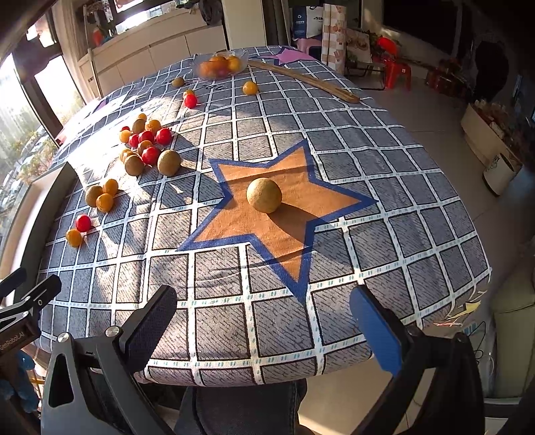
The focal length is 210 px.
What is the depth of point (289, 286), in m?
0.131
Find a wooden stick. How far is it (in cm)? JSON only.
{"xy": [318, 83], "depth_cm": 27.3}
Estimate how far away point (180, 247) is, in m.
0.154
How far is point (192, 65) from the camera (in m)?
0.319
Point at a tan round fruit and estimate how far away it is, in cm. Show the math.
Pixel: (264, 195)
Endpoints: (251, 182), (277, 208)
Apparent size = sqrt((277 - 251)**2 + (208 - 182)**2) = 37 px
Actual size ~ 2.7 cm
Distance from the camera = focal length * actual size / apparent size = 210 * 2.7 / 37 = 15.3 cm
